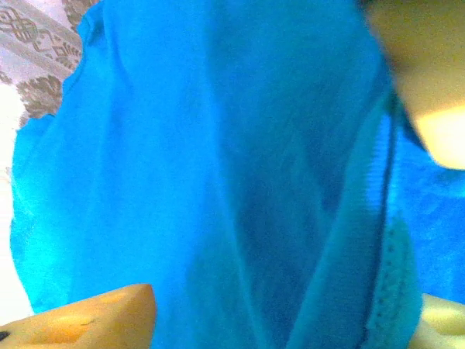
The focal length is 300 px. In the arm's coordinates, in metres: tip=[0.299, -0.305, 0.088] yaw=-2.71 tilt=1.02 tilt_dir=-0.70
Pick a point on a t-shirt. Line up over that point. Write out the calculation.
T-shirt: pixel (215, 164)
Where the gripper would land: (334, 304)
Error right in the image ~ -0.071 m
Error up in the image ~ 0.093 m
Image right, in the arm's axes = (cos(yaw), sin(yaw)) = (cos(-2.71), sin(-2.71)) = (-0.908, -0.418)
Image up, in the arm's axes = (-sin(yaw), cos(yaw)) = (0.418, -0.908)
Move = error right * image right + error up * image up = -0.071 * (-0.908, -0.418) + 0.093 * (0.418, -0.908) = (0.103, -0.055) m
New position = tip + move = (0.299, -0.305) + (0.103, -0.055) = (0.402, -0.360) m
Distance to move = sqrt(0.103**2 + (-0.055)**2) = 0.117 m
Lined up to begin with (within 0.02 m)? 0.117 >= 0.02, so no
